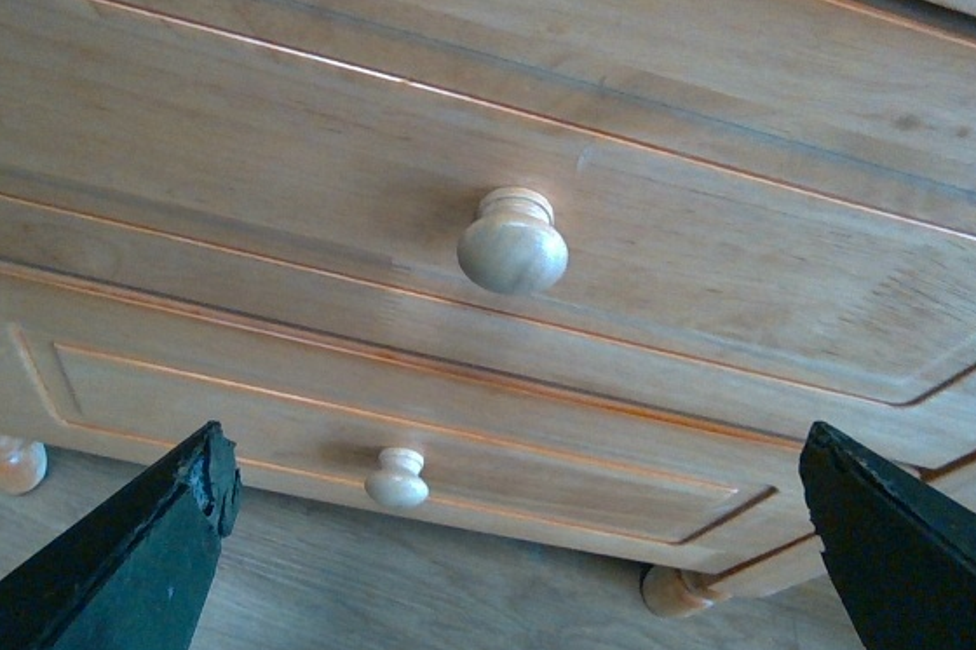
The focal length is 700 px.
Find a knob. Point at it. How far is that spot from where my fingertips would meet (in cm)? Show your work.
Where the fingertips would meet: pixel (500, 439), depth ≈ 10.0 cm
Knob: pixel (513, 246), depth ≈ 15.5 cm
Ahead = object depth - fingertip depth = 15.5 - 10.0 = 5.5 cm
Right of the fingertips ≈ 0.7 cm
Down from the fingertips ≈ -3.1 cm
Distance = √(ahead² + right² + down²) = √(5.5² + 0.7² + (-3.1)²) = 6.4 cm
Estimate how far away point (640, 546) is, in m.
0.343
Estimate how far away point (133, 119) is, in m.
0.161
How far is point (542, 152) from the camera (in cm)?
15.5
